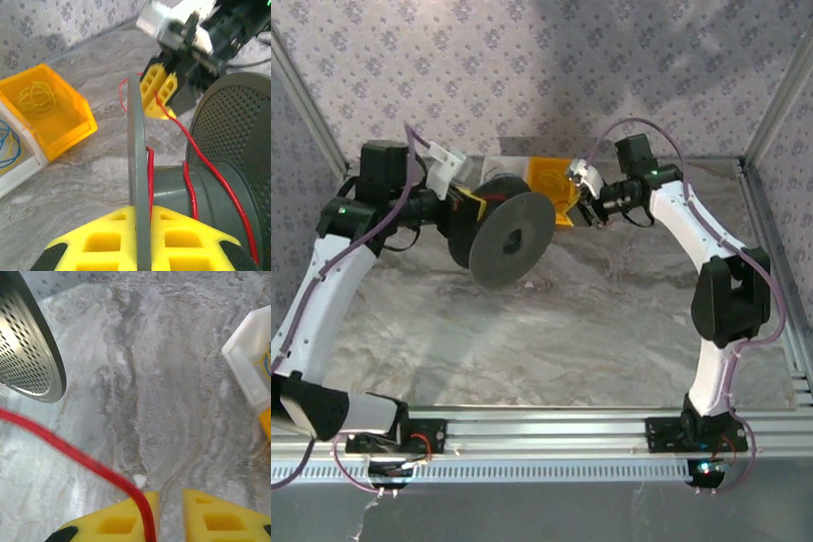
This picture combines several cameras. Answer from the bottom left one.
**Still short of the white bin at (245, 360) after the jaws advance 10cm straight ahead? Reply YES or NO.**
YES.

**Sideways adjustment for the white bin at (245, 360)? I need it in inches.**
4.0in right.

